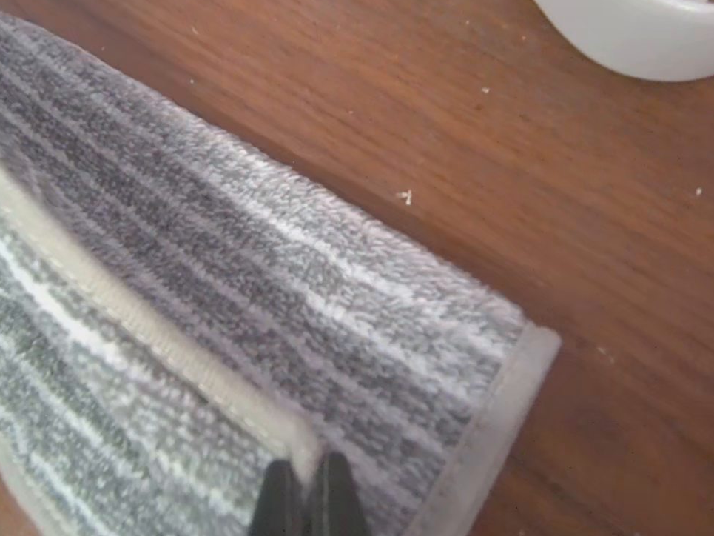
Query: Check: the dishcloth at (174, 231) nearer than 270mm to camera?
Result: yes
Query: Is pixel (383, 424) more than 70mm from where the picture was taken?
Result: yes
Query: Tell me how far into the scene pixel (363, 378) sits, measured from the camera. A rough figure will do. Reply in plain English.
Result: About 153mm from the camera.
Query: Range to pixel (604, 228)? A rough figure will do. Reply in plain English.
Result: It's roughly 167mm from the lens.
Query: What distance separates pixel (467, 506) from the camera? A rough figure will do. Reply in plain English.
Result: It's 147mm away.
